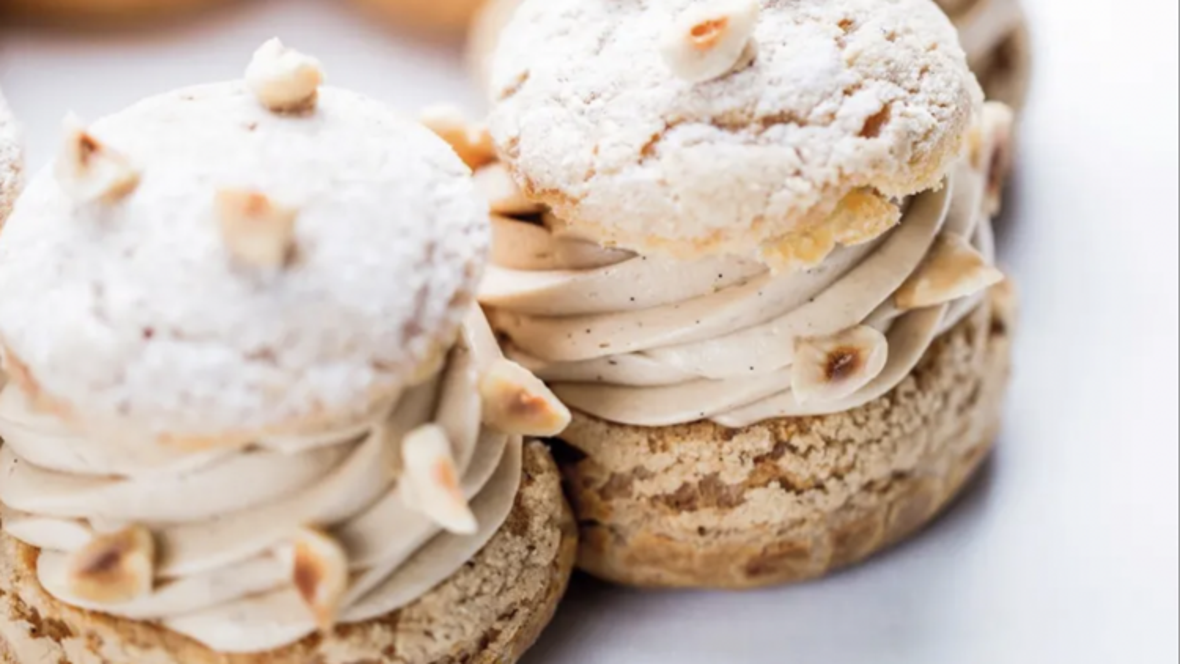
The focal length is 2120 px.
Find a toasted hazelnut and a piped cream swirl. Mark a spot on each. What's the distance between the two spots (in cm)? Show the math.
Toasted hazelnut: pixel (947, 276), depth ~ 25.6 cm
Piped cream swirl: pixel (735, 309), depth ~ 24.8 cm
Offset across the image ~ 2.7 cm
Depth offset = 25.6 - 24.8 = 0.8 cm
Total distance = sqrt(offset across the image**2 + depth offset**2) = sqrt(2.7**2 + 0.8**2) = 2.8 cm
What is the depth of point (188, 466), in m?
0.224
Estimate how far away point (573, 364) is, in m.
0.257
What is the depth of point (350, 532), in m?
0.229
